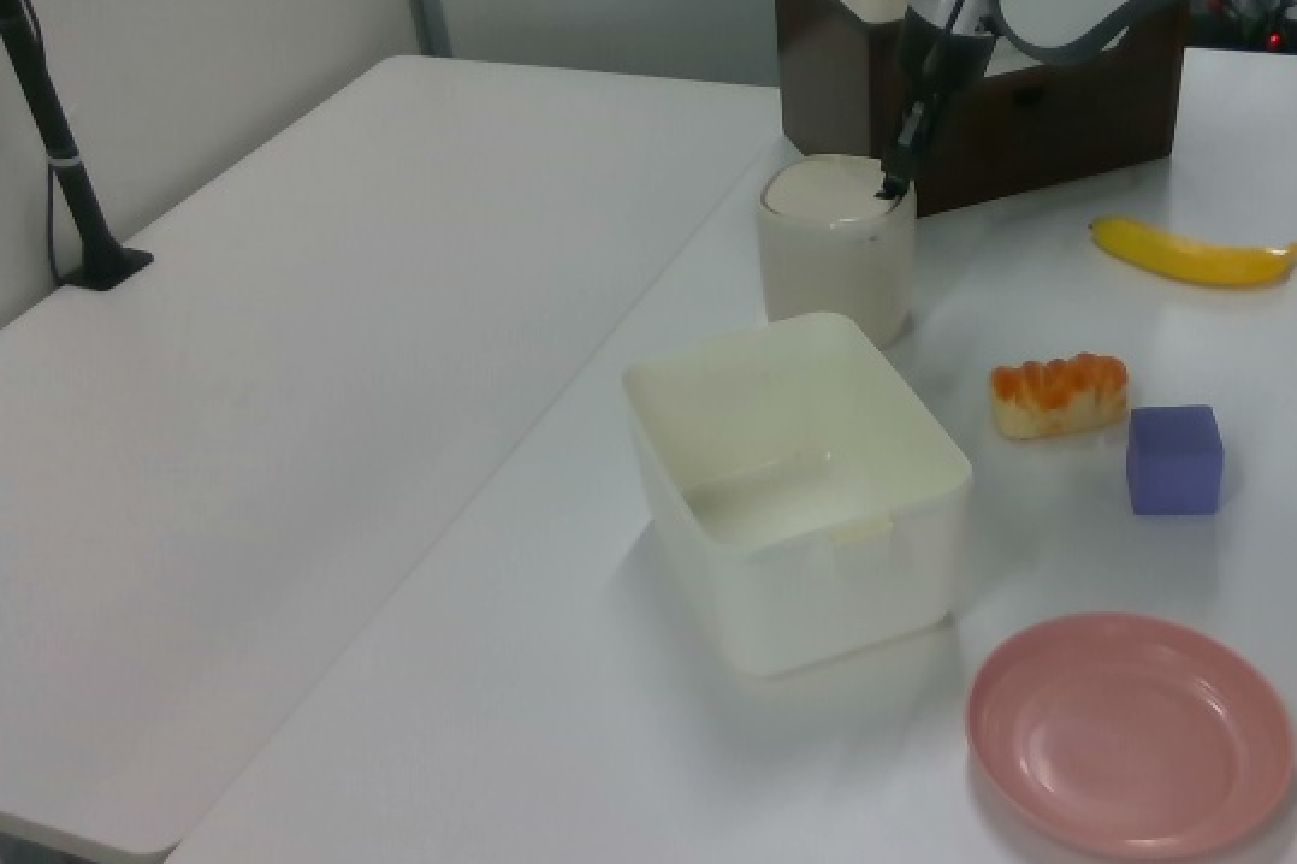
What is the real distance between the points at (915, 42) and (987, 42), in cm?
5.5
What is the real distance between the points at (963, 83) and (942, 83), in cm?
1.7
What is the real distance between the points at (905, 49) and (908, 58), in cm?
0.8
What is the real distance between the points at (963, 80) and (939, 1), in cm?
7.5
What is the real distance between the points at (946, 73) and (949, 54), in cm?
1.7
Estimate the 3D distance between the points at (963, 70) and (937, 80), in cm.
2.1
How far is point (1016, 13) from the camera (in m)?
0.96
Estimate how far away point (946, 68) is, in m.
1.12
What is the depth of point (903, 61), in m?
1.14
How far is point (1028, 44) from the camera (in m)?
0.98
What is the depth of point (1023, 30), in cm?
96.7
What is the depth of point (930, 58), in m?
1.12
